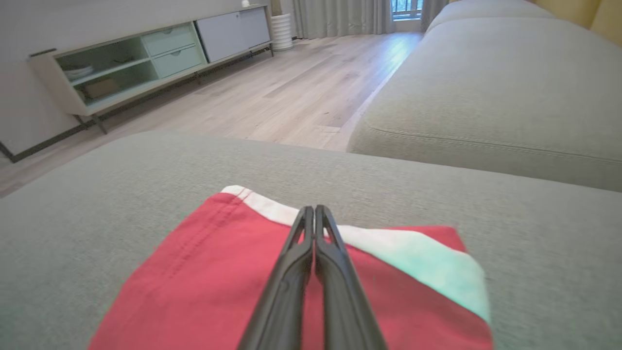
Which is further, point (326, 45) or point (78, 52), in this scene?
point (326, 45)

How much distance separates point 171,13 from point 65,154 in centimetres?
146.3

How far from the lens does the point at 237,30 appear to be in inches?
85.11

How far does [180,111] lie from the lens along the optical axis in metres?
1.647

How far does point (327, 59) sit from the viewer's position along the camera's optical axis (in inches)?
88.30

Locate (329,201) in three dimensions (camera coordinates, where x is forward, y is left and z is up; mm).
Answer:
(203, -15, -6)

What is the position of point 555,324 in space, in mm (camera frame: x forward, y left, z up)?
(110, -119, -64)

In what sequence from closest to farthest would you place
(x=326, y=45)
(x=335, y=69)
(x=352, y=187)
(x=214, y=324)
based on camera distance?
(x=214, y=324), (x=352, y=187), (x=335, y=69), (x=326, y=45)

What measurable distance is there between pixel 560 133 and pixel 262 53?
3.218 meters

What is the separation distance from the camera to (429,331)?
8.9 cm

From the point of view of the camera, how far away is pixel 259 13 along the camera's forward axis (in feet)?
7.664

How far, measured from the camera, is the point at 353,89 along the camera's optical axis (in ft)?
4.996

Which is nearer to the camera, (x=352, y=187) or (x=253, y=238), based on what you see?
(x=253, y=238)

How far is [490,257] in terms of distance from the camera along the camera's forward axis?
0.475 feet

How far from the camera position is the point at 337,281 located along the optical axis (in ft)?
0.219

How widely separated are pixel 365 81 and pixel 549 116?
1459 millimetres

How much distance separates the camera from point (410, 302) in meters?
0.096

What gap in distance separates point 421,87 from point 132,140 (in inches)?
20.65

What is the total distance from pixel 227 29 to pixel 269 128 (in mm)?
1472

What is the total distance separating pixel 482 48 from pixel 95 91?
82.54 inches

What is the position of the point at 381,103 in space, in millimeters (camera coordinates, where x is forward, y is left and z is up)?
(439, -129, 167)

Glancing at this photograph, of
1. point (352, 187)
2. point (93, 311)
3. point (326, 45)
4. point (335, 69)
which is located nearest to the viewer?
point (93, 311)

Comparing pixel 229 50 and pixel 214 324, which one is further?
pixel 229 50
